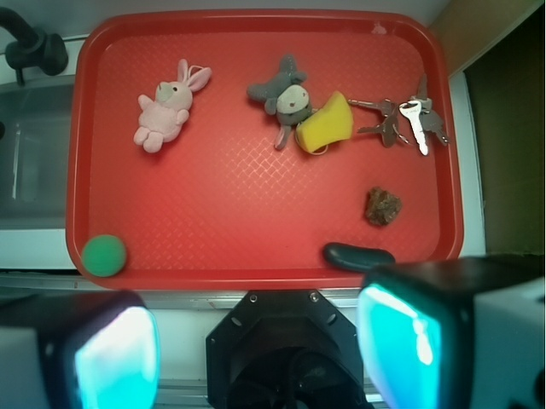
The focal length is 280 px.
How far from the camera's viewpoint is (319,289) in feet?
0.91

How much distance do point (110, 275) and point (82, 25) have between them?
0.29 metres

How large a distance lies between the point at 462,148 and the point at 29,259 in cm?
50.2

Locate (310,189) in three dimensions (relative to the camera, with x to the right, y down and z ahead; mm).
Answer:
(54, -20, 296)

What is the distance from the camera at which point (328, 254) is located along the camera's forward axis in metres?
0.28

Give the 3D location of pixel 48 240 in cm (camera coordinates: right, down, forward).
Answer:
(-22.9, 3.5, 29.2)

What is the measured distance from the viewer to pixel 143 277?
277 mm

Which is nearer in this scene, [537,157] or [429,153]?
[537,157]

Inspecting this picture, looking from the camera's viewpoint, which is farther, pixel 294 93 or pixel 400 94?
pixel 400 94

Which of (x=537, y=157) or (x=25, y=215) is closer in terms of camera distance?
(x=537, y=157)

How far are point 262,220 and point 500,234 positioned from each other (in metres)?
0.26

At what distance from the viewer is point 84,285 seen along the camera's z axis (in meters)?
0.29

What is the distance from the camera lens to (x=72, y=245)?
276 mm

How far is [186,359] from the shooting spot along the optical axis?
28.2 cm

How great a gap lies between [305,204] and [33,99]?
33.8 centimetres

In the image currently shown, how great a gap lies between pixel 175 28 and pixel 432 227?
0.36 meters

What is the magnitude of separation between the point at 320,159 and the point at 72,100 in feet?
0.95

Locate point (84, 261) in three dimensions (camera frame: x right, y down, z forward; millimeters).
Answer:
(-171, 52, 268)

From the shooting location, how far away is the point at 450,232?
286 millimetres

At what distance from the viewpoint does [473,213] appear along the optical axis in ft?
0.99

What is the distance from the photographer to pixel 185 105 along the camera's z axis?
28.0cm
